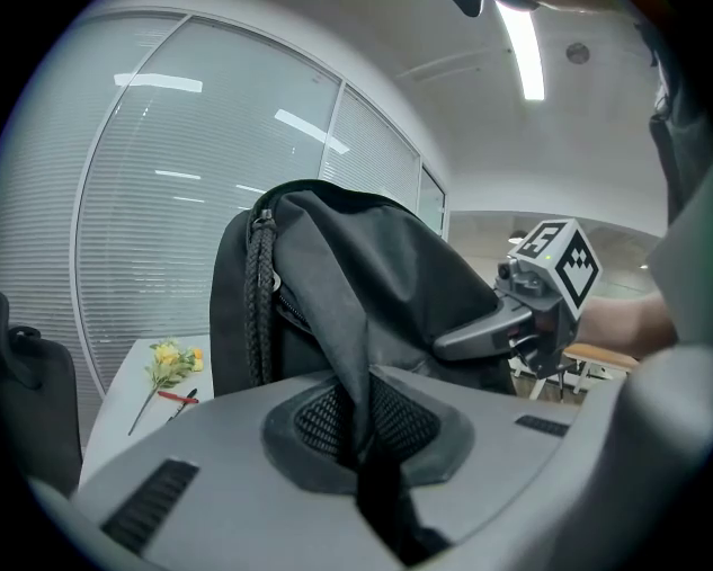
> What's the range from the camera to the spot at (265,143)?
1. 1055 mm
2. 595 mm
2.
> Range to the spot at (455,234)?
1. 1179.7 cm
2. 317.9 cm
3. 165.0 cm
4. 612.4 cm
2.
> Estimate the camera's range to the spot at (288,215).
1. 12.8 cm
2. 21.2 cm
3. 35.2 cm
1.
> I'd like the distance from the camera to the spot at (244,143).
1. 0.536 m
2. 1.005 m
1.
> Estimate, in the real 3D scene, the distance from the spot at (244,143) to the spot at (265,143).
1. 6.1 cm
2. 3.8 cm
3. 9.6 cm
3.
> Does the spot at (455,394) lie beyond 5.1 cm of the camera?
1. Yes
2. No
1.
